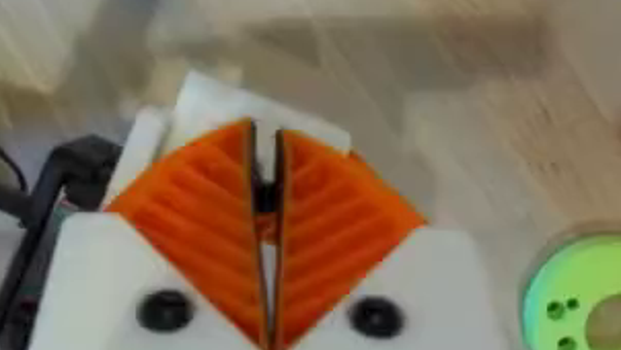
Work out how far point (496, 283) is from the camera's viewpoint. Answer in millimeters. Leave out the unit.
411
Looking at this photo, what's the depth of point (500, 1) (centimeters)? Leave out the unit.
38
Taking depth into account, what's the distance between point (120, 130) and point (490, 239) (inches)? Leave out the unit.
8
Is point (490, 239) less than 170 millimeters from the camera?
No
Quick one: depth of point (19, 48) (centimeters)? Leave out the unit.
39
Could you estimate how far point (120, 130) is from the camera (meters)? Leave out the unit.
0.39
